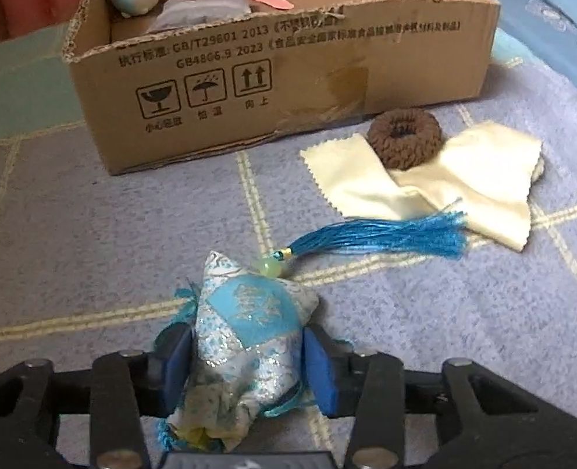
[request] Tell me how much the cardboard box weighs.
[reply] I can't tell the box's weight from a photo.
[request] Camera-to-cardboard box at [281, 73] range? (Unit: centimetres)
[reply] ~21.4 centimeters
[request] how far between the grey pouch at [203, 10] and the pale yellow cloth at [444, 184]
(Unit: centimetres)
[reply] ~22.9 centimeters
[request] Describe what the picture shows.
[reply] A dark gripper is around a blue and silvery fabric sachet with a blue tassel on a grey-blue cloth with yellowish lines, near a cardboard box, a pale yellow cloth and a brown fuzzy ring.
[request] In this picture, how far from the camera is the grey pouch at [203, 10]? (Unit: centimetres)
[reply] ~30.3 centimeters
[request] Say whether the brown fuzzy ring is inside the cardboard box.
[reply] No, it's outside the box.
